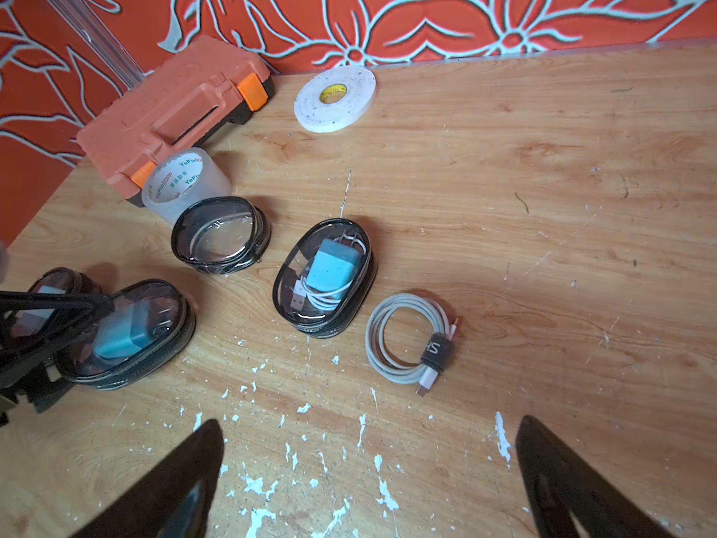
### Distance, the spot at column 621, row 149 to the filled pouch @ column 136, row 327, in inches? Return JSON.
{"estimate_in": 19.6}

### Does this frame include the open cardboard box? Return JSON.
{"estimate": false}

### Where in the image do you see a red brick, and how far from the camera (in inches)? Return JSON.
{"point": null, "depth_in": null}

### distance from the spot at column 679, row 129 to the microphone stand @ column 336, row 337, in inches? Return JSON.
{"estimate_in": null}

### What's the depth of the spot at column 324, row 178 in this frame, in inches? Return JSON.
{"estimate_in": 14.9}

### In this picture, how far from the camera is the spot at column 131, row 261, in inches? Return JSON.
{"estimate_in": 16.1}

